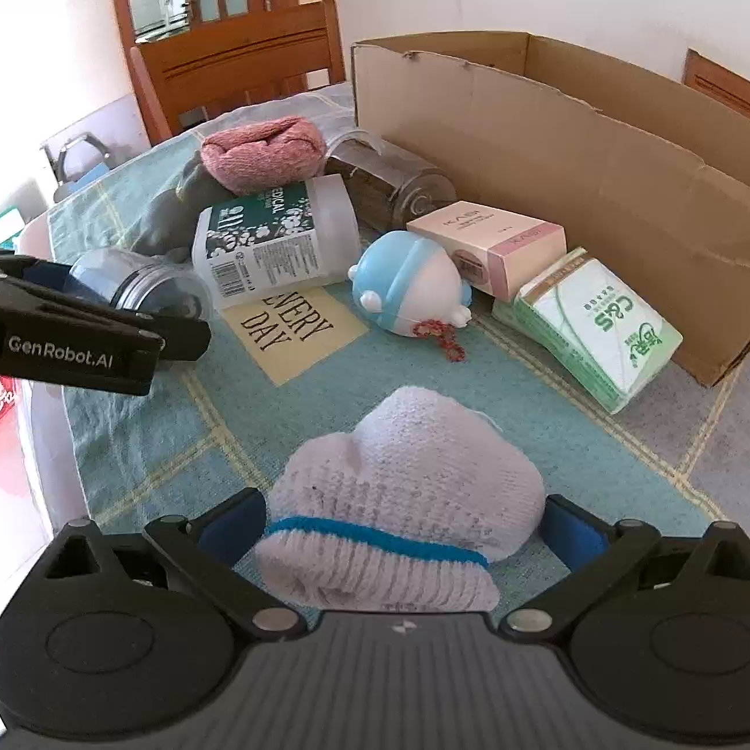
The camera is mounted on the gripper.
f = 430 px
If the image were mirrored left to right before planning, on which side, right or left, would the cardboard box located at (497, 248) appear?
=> Left
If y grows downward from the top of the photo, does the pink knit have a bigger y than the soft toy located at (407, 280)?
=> No
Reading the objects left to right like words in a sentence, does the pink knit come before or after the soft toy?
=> Before
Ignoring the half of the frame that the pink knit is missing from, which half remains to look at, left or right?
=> Left
